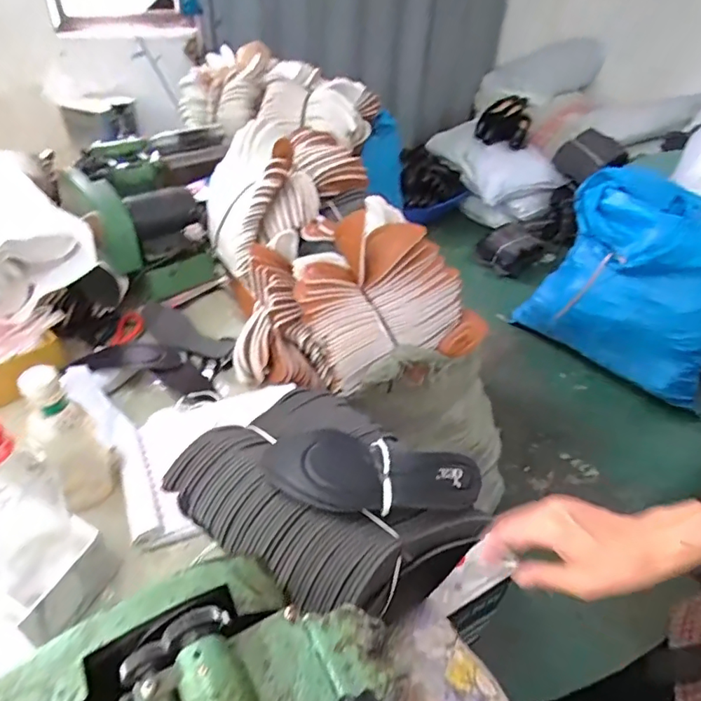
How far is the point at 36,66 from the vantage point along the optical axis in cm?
212.7

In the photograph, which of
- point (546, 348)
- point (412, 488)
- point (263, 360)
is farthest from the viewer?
point (546, 348)

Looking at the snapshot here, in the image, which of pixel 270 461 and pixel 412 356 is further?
pixel 412 356

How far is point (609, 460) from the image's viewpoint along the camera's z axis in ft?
5.383

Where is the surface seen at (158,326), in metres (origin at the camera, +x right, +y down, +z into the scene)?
(-0.384, -0.048, 1.016)

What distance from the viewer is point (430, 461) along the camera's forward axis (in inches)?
22.36

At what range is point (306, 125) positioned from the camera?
1288 mm

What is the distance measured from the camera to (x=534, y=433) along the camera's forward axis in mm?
1691

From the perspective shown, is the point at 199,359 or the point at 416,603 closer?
the point at 416,603

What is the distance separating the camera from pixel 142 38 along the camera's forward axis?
2.199 meters

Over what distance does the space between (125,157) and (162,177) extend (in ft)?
0.335

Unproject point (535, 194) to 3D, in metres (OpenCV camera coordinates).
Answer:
(0.943, -0.793, 2.577)

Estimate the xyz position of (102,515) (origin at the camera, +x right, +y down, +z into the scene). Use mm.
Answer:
(-338, 225, 690)

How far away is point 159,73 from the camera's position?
7.623 feet

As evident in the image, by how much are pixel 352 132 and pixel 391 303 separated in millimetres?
683

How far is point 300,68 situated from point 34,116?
53.96 inches

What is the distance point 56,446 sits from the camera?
2.104ft

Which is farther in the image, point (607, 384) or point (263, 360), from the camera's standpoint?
point (607, 384)

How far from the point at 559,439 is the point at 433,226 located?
1.548 meters

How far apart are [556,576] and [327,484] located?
0.770 feet

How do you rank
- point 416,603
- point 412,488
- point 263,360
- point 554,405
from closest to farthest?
point 412,488, point 416,603, point 263,360, point 554,405

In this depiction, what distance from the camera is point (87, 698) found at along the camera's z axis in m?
0.352

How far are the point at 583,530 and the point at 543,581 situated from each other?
0.060m
